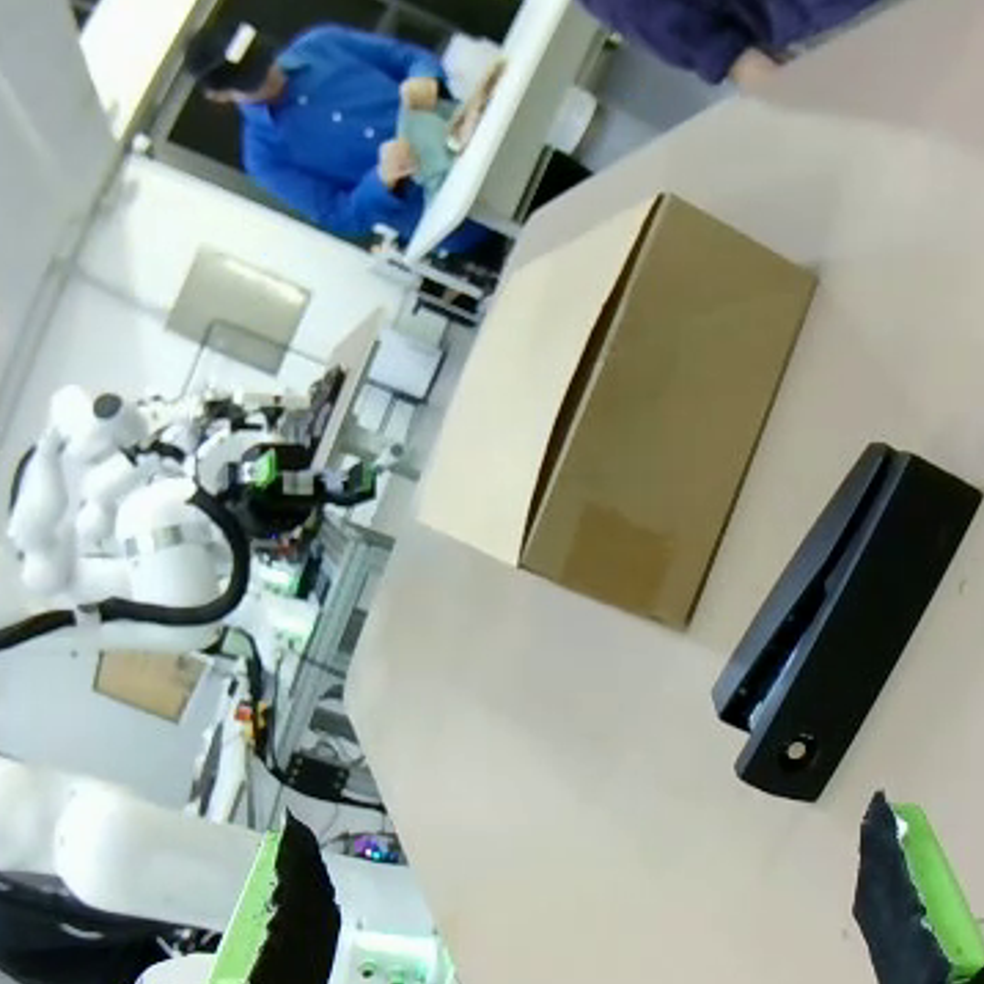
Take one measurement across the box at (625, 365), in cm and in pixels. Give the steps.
True size ≈ 18.1 cm
Edge pixels: (545, 576), (687, 204)
Size in the image = √((687 - 545)² + (576 - 204)²) = 398 px
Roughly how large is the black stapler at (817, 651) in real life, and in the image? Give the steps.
True size ≈ 12.0 cm
Edge pixels: (746, 778), (925, 462)
Size in the image = √((925 - 746)² + (778 - 462)²) = 363 px
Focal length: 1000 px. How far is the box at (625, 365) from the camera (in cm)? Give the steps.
Depth = focal length × true size / size in the image = 1000 × 18.1 / 398 = 45.5 cm
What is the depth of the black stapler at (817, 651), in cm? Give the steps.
Depth = focal length × true size / size in the image = 1000 × 12.0 / 363 = 33.1 cm
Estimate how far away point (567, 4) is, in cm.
177.0
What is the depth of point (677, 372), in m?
0.451
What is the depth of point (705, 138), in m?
0.681
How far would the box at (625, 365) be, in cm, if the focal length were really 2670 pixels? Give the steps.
Depth = focal length × true size / size in the image = 2670 × 18.1 / 398 = 121.4 cm
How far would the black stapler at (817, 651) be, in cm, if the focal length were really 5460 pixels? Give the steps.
Depth = focal length × true size / size in the image = 5460 × 12.0 / 363 = 180.5 cm
